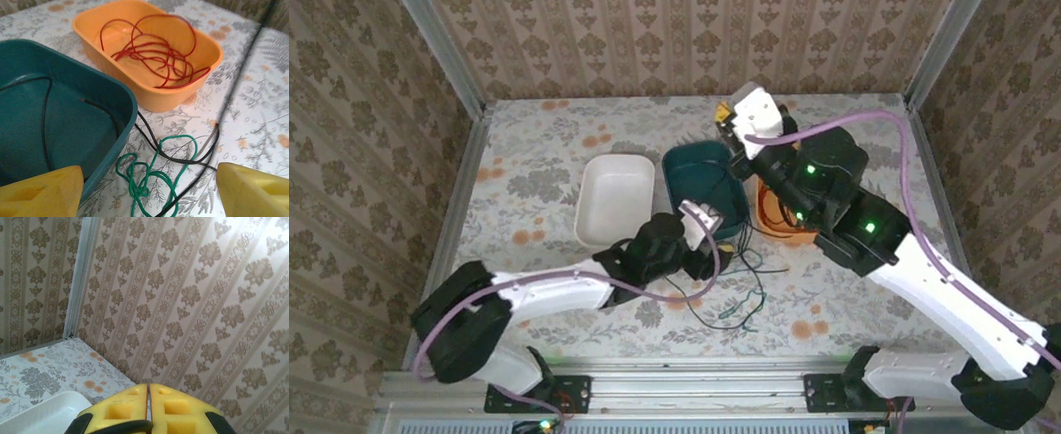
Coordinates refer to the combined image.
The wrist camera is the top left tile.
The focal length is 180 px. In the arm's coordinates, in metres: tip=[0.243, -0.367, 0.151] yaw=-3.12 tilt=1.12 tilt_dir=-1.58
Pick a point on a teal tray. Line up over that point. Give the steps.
Teal tray: at (113, 135)
Spot straight below the gripper: (141, 211)
Gap right in the picture: about -0.040 m
Gap up in the picture: about 0.092 m
Picture right, in the arm's axes = (cos(yaw), sin(yaw)) = (cos(-3.12), sin(-3.12)) = (-1.000, -0.022)
Picture up, in the arm's axes = (-sin(yaw), cos(yaw)) = (0.022, -1.000)
Move = gap right * picture right + gap up * picture up = -0.040 * (-1.000, -0.022) + 0.092 * (0.022, -1.000) = (0.042, -0.091) m
Goal = tip + move = (0.243, -0.367) + (0.042, -0.091) = (0.285, -0.458) m
Length of the move = sqrt(0.042^2 + (-0.091)^2) = 0.100 m
Already lined up (within 0.02 m)? 0.100 >= 0.02, so no
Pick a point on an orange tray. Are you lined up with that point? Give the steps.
Orange tray: at (158, 97)
Spot straight below the gripper: (141, 211)
Gap right in the picture: about 0.019 m
Gap up in the picture: about 0.124 m
Picture right, in the arm's axes = (cos(yaw), sin(yaw)) = (cos(-3.12), sin(-3.12)) = (-1.000, -0.022)
Picture up, in the arm's axes = (-sin(yaw), cos(yaw)) = (0.022, -1.000)
Move = gap right * picture right + gap up * picture up = 0.019 * (-1.000, -0.022) + 0.124 * (0.022, -1.000) = (-0.016, -0.124) m
Goal = tip + move = (0.243, -0.367) + (-0.016, -0.124) = (0.227, -0.491) m
Length of the move = sqrt((-0.016)^2 + (-0.124)^2) = 0.125 m
Lined up (within 0.02 m)? 0.125 >= 0.02, so no
